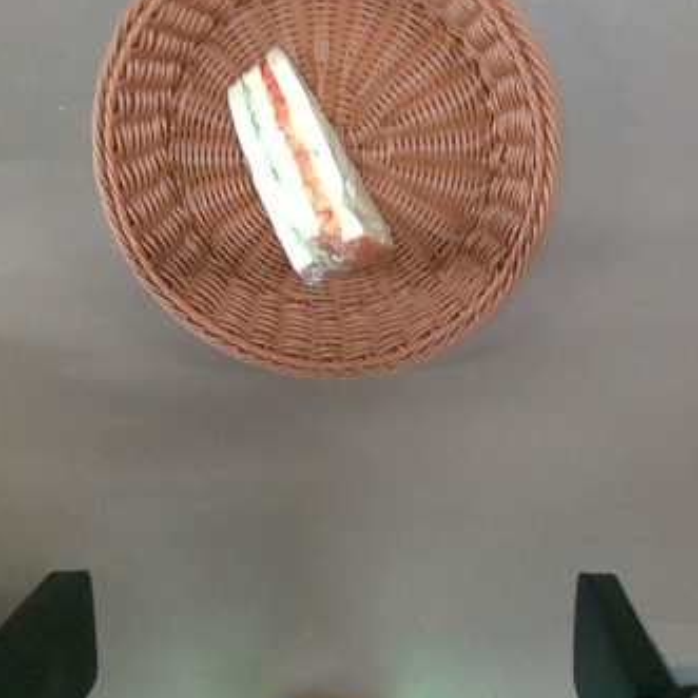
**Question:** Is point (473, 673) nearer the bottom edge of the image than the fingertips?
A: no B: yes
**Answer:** B: yes

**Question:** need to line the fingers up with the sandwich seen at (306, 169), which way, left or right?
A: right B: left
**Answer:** B: left

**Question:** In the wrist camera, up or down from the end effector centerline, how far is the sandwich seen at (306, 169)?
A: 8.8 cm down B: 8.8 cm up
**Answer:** B: 8.8 cm up

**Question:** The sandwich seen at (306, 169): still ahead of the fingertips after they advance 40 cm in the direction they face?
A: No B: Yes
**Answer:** A: No

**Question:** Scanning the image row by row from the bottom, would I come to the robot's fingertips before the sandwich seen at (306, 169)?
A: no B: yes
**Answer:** B: yes

